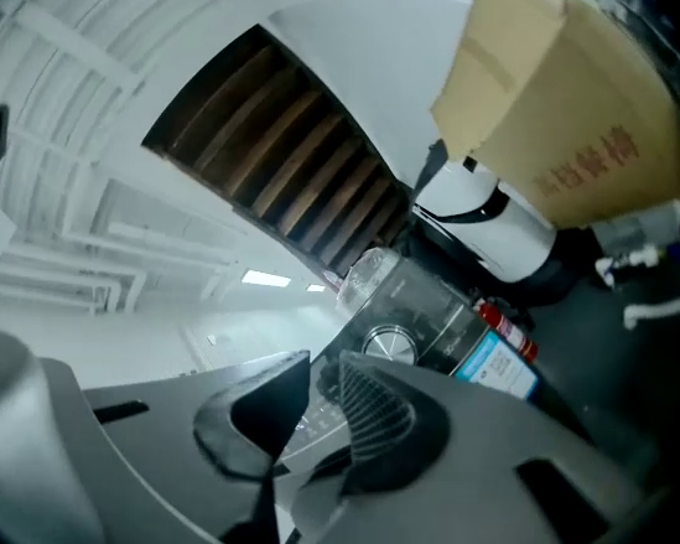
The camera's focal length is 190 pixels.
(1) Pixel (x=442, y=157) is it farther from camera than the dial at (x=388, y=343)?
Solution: yes
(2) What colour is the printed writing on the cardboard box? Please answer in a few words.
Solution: Red
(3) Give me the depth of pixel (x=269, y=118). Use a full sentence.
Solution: Relative to the camera, pixel (x=269, y=118) sits at a depth of 43.7 in.
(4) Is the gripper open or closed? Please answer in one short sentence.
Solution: The gripper is slightly open, with a narrow gap between its fingertips.
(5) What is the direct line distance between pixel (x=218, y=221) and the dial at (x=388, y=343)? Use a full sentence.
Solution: distance from pixel (x=218, y=221) to the dial at (x=388, y=343) is roughly 72.5 in
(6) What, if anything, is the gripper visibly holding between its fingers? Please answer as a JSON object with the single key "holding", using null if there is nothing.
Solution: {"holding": null}
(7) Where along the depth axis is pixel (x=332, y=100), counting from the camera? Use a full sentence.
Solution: The estimated depth of pixel (x=332, y=100) from the camera is 47.1 in.
